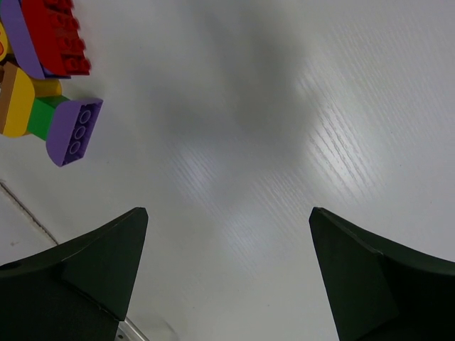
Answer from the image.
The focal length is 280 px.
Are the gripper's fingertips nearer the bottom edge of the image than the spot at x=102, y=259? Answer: No.
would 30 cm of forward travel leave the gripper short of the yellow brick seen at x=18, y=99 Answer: No.
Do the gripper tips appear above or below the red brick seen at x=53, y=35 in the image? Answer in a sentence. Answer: The gripper tips appear below the red brick seen at x=53, y=35 in the image.
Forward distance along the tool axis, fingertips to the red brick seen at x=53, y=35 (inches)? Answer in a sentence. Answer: The forward offset of the red brick seen at x=53, y=35 from the gripper's fingertips along the gripper's axis is 5.3 in.
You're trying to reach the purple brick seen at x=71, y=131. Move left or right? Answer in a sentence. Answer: To center on the purple brick seen at x=71, y=131, the arm must translate left.
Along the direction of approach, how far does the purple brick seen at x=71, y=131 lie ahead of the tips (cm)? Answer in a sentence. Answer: Along the gripper's pointing direction, the purple brick seen at x=71, y=131 lies ahead of the fingertips by 9.7 cm.
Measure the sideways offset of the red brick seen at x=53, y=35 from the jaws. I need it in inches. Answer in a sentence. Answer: The left-right offset of the red brick seen at x=53, y=35 with respect to the end effector is 5.1 in to the left.
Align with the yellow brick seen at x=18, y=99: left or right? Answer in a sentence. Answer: Relative to the gripper, the yellow brick seen at x=18, y=99 is on the left.
